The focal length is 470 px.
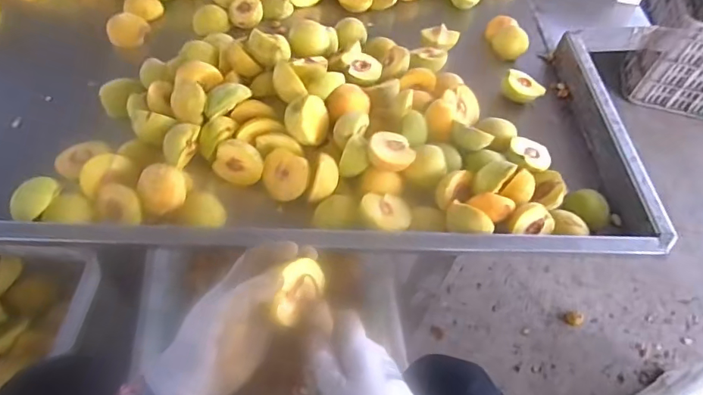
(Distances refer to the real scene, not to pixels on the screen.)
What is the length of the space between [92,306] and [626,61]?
1.512m

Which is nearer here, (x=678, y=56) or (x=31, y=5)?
(x=31, y=5)

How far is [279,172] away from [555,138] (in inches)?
18.74

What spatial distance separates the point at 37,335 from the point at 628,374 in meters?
0.996

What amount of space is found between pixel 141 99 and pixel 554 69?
643 mm

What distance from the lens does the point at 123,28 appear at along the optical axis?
2.370 feet

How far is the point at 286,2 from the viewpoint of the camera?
2.636 ft

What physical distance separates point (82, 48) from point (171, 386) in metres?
0.823

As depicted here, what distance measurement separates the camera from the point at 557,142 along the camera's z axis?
774 millimetres

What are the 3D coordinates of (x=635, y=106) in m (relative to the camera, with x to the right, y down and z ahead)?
(0.818, -0.263, 1.364)

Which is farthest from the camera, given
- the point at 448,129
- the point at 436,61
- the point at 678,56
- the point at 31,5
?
the point at 678,56

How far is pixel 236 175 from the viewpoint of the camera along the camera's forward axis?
58.0 centimetres

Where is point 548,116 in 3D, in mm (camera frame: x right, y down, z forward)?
(324, -134, 779)

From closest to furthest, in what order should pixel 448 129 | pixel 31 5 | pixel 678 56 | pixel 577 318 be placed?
1. pixel 448 129
2. pixel 31 5
3. pixel 577 318
4. pixel 678 56

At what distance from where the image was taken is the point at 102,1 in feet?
2.818

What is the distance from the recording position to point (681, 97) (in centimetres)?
129.2

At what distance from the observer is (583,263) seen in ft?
3.363

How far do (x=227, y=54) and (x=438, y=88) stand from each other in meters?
0.303

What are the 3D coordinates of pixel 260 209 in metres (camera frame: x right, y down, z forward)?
(-0.122, 0.016, 0.634)

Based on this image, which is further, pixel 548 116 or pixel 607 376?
pixel 607 376

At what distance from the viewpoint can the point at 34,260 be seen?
2.370ft

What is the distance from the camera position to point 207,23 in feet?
2.484
